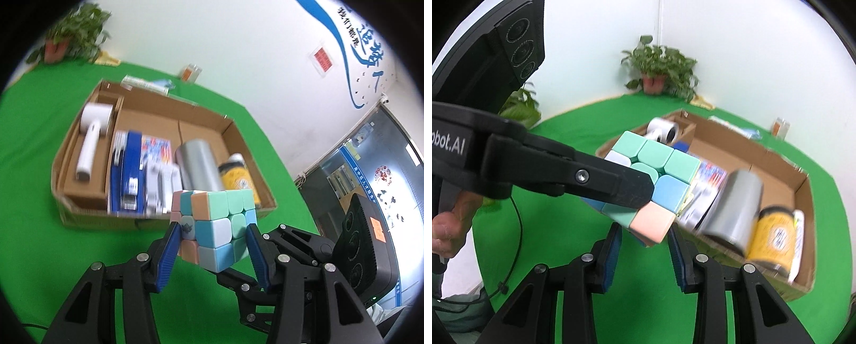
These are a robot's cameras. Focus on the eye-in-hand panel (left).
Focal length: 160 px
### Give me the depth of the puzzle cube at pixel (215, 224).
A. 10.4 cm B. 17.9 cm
A

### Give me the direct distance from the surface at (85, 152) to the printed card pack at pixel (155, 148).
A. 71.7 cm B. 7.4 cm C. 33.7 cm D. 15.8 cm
D

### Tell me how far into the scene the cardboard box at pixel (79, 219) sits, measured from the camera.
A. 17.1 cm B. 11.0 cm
A

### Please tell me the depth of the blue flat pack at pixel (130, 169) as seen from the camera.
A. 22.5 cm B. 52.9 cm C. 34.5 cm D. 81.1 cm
A

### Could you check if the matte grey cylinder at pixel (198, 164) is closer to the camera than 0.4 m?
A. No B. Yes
B

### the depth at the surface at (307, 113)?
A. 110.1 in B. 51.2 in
B

